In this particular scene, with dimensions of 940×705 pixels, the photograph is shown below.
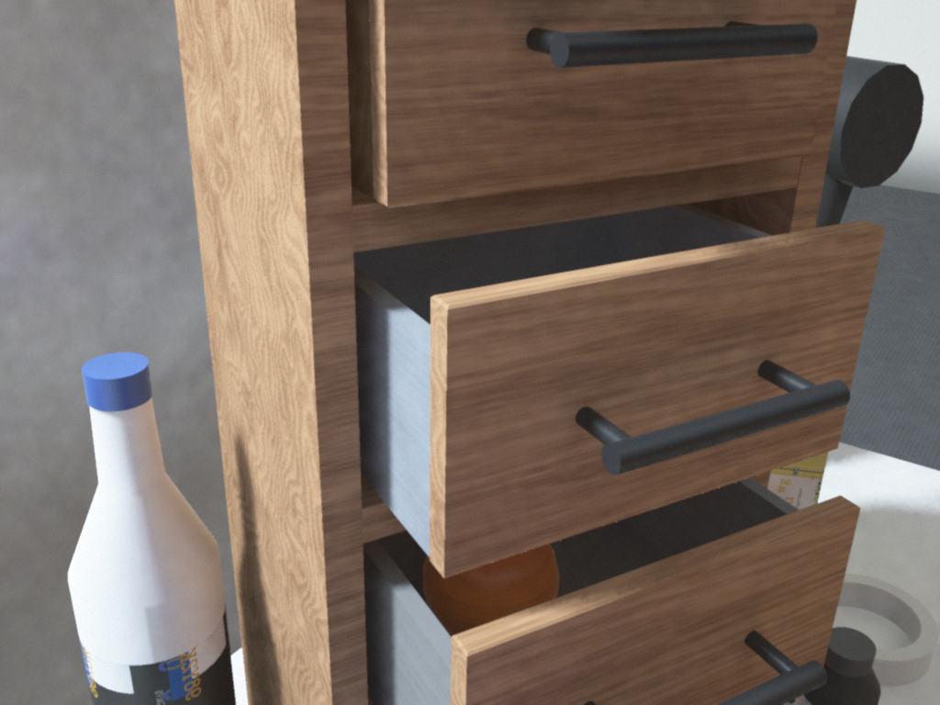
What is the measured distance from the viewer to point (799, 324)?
15.23 inches

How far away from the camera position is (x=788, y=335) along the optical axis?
38.6 centimetres

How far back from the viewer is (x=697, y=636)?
1.326ft

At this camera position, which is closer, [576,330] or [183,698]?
[576,330]

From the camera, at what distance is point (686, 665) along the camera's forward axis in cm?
40.9

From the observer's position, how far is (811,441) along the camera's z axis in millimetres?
422

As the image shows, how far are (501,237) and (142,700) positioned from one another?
309mm

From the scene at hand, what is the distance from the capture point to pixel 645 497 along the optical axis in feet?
1.250

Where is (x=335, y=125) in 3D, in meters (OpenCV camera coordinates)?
(-0.046, -0.077, 0.316)

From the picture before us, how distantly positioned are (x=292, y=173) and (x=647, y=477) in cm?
18.3

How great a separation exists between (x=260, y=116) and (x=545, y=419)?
0.156m

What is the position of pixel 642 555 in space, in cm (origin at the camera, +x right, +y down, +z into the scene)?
(10.5, 12.4, 56.6)

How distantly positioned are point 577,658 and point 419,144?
208 mm

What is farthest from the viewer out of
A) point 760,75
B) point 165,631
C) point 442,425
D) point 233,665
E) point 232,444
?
point 233,665

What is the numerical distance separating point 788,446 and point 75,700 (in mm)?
782

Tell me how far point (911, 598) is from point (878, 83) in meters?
0.424

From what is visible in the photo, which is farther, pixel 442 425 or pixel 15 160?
pixel 15 160

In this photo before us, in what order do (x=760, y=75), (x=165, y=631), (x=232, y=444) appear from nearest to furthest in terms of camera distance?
(x=760, y=75) → (x=165, y=631) → (x=232, y=444)

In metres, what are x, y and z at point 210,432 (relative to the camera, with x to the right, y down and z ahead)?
(-0.271, 0.084, 0.971)

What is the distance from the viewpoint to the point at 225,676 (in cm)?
51.7

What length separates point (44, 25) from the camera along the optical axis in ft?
2.337

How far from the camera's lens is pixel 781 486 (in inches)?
27.67

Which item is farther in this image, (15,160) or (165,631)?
(15,160)
